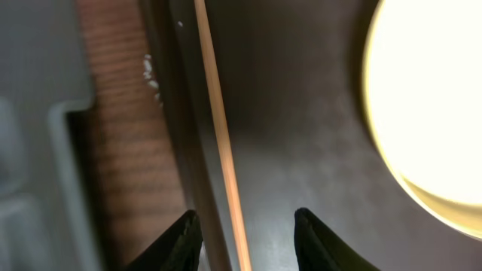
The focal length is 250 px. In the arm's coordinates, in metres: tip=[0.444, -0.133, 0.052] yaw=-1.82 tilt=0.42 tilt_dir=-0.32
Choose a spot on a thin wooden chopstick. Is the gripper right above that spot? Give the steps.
Thin wooden chopstick: at (201, 14)
Going straight down, the gripper lands at: (238, 188)
Offset right in the image ≈ -0.022 m
Offset up in the image ≈ 0.102 m
Image right, in the arm's axes = (cos(yaw), sin(yaw)) = (cos(-1.82), sin(-1.82)) = (-0.247, -0.969)
Image up, in the arm's axes = (-sin(yaw), cos(yaw)) = (0.969, -0.247)
Move = offset right × image right + offset up × image up = -0.022 × (-0.247, -0.969) + 0.102 × (0.969, -0.247) = (0.104, -0.004) m
New position = tip + move = (0.444, -0.133) + (0.104, -0.004) = (0.548, -0.137) m
Length of the move = √(0.104² + (-0.004)²) = 0.104 m
Lined up (within 0.02 m)? 0.104 ≥ 0.02, so no
